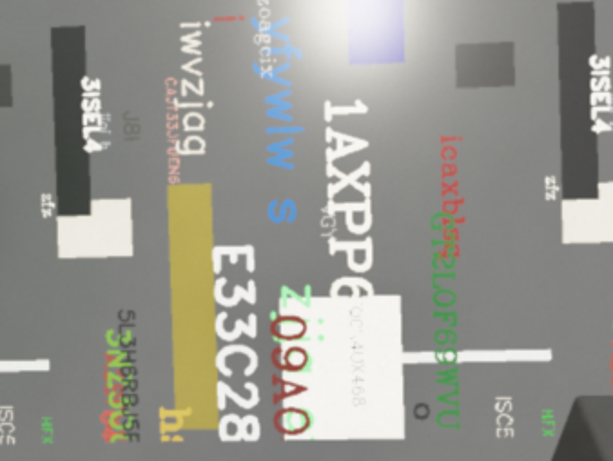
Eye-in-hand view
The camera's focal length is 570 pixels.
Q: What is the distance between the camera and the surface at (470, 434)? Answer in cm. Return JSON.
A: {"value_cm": 23.4}
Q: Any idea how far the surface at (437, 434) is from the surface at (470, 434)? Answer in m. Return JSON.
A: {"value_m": 0.014}
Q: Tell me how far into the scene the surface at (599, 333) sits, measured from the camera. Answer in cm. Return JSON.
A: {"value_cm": 22.9}
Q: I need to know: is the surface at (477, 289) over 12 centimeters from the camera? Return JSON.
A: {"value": true}
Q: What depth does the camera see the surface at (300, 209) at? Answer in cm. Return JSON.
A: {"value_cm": 23.9}
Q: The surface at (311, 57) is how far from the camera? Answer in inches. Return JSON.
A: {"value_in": 9.4}
